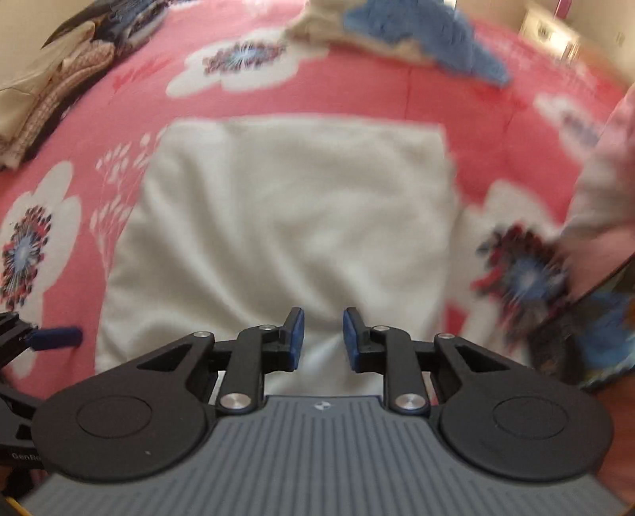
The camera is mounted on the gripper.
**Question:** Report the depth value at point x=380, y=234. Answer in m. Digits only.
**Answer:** 0.180

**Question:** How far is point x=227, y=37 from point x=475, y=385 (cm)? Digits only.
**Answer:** 58.9

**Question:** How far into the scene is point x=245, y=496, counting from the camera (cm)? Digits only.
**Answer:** 3.4

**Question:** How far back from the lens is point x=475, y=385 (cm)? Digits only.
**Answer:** 5.9

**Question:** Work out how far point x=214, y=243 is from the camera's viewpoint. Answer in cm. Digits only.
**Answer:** 17.9

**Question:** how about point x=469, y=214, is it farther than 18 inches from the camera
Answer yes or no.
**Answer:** No

